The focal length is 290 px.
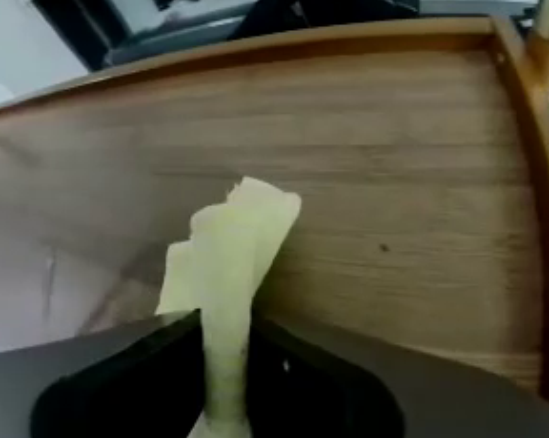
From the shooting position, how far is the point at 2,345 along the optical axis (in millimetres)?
144

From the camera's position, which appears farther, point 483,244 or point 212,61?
point 212,61

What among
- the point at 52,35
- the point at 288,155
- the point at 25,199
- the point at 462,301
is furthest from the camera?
the point at 52,35

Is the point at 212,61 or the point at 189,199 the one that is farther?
the point at 212,61

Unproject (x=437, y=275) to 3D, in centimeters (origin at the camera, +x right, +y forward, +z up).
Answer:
(5.9, 10.2, -2.1)

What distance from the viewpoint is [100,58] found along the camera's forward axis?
764mm

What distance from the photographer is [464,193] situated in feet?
0.357

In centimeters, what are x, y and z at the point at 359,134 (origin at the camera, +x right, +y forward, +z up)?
(4.1, 13.3, 3.9)

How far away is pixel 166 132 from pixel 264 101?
67 millimetres

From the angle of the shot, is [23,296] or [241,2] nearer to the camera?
[23,296]

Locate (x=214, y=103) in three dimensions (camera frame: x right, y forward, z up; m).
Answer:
(-0.037, 0.169, 0.072)

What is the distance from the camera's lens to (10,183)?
0.215m

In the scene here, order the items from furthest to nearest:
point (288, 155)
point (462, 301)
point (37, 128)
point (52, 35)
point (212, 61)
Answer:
point (52, 35) > point (37, 128) > point (212, 61) > point (288, 155) > point (462, 301)

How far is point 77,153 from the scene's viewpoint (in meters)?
0.195

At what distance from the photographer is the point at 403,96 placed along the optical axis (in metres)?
0.133

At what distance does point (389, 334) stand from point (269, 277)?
0.161ft

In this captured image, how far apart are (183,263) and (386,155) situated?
10.3 cm

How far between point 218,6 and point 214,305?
1.022 meters

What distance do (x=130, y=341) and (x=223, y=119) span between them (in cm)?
12.8

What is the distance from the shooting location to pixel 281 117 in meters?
0.150

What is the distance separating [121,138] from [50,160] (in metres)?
0.089

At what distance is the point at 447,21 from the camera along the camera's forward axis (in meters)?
0.127

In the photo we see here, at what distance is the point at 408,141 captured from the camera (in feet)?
0.407
